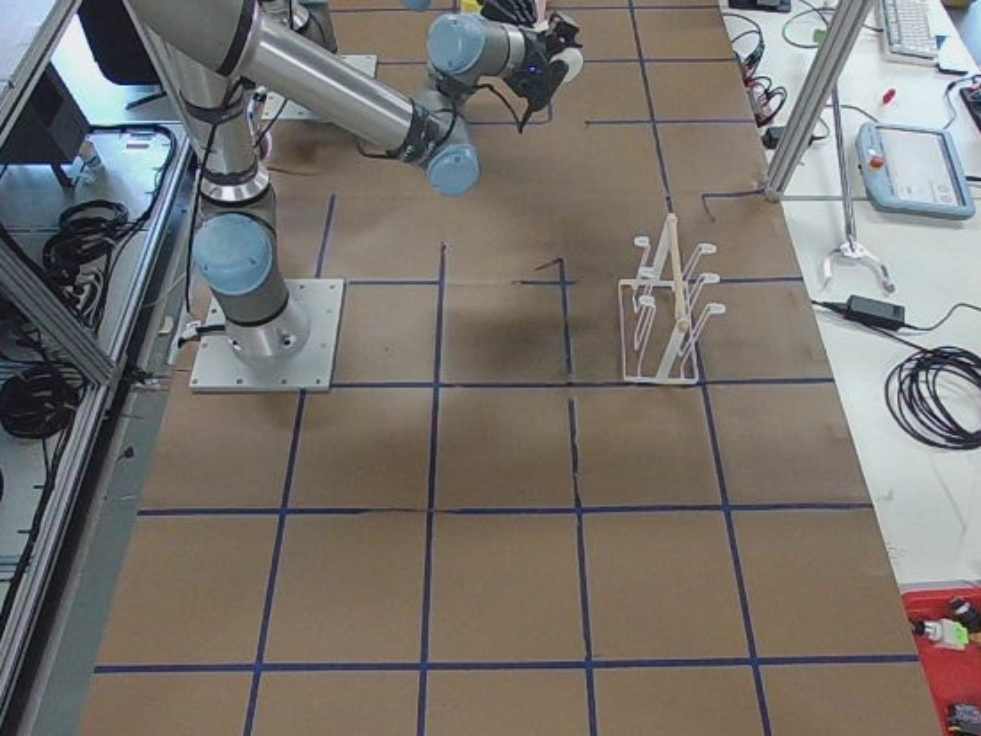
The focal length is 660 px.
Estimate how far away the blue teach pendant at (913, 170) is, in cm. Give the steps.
Actual size ≈ 23.9 cm
Edge pixels: (860, 164), (966, 175)
Size in pixels = √((966 − 860)² + (175 − 164)²) = 107 px
Distance from the camera = focal length × actual size / size in pixels = 660 × 23.9 / 107 = 147.4 cm
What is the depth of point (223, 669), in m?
0.946
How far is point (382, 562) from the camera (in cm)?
102.0
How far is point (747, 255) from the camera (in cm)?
132.4
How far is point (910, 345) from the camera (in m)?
1.306
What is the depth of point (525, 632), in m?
0.969
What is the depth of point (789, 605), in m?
0.980
